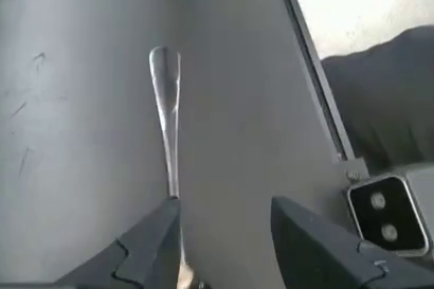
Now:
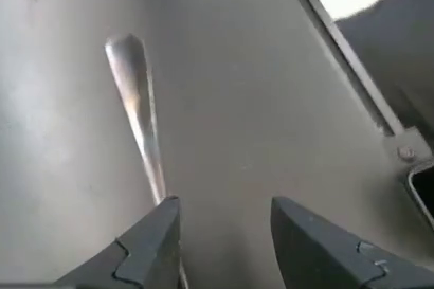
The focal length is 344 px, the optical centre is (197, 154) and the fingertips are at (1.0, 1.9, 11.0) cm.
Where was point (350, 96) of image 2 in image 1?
[321, 125]
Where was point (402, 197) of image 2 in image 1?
[342, 205]
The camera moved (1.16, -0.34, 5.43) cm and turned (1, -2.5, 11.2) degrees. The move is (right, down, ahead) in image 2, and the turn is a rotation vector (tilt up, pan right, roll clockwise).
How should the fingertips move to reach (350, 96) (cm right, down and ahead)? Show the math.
In image 1: (321, 125)
Lens distortion: small
Without the rotation = (321, 125) rotated by (-1, 2.5, -11.2) degrees = (330, 105)
Shift in x = 330 - 350 = -20 px
Pixels from centre = 330 - 197 = 133 px
Depth = (focal length · move right - pixels from centre · move ahead) / shift = (344 · 1.16 - 133 · 5.43) / (-20) = (399.04 - 722.19) / (-20) = -323.15 / (-20) = 16.2 cm
Right of the camera = (x - centre x) · depth / focal length = (350 - 197) · 16.2 / 344 = 7.2 cm
Down from the camera = (y - centre y) · depth / focal length = (96 - 154) · 16.2 / 344 = -2.7 cm
Offset = (right, down, depth) - fingertips = (7.2, -2.7, 16.2) - (1.0, 1.9, 11.0) = (6.2, -4.6, 5.2) cm
Between the fingers? no
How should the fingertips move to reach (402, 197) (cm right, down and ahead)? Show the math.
In image 1: (342, 205)
Lens distortion: small
Without the rotation = (342, 205) rotated by (-1, 2.5, -11.2) degrees = (368, 181)
Shift in x = 368 - 402 = -34 px
Pixels from centre = 368 - 197 = 171 px
Depth = (focal length · move right - pixels from centre · move ahead) / shift = (344 · 1.16 - 171 · 5.43) / (-34) = (399.04 - 928.53) / (-34) = -529.49 / (-34) = 15.6 cm
Right of the camera = (x - centre x) · depth / focal length = (402 - 197) · 15.6 / 344 = 9.3 cm
Down from the camera = (y - centre y) · depth / focal length = (197 - 154) · 15.6 / 344 = 1.9 cm
Offset = (right, down, depth) - fingertips = (9.3, 1.9, 15.6) - (1.0, 1.9, 11.0) = (8.3, 0.0, 4.6) cm
Between the fingers? no
